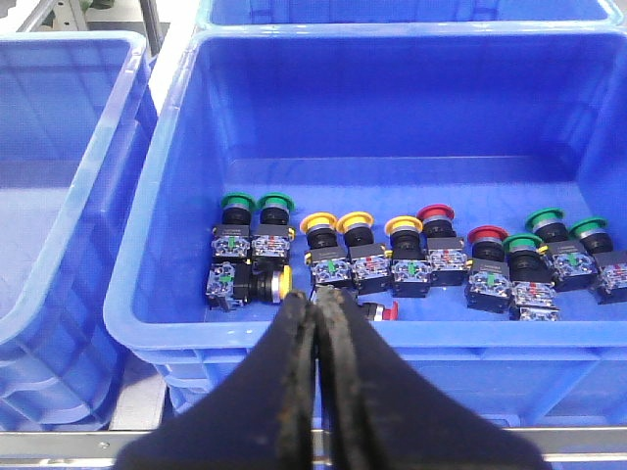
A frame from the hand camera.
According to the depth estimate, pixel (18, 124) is 0.530 m from the camera.
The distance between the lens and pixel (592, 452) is 0.357 m.
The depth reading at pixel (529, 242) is 0.455 m.
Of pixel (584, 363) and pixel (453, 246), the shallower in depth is pixel (584, 363).
